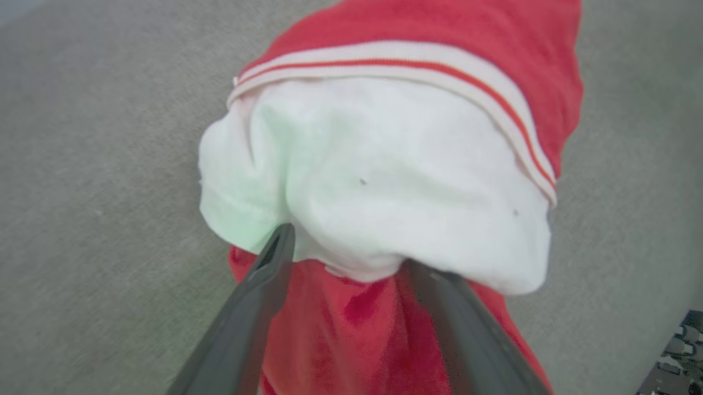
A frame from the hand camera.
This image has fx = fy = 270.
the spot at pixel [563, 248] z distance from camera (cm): 15.9
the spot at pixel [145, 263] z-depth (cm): 12.7
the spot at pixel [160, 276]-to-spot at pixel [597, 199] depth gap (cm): 4.3
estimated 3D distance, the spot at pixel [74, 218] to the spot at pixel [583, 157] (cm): 30.0
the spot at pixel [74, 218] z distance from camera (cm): 12.9
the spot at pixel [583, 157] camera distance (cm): 17.3
